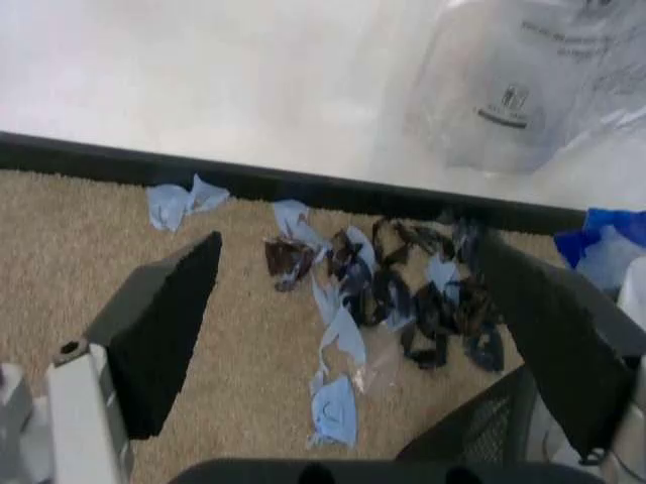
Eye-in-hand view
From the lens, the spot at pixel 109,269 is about 0.397 m away.
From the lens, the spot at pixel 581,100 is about 0.261 m away.
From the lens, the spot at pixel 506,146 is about 0.260 m away.
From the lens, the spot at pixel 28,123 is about 0.380 m away.
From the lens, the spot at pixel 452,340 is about 0.438 m away.
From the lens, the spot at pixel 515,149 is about 0.263 m away.
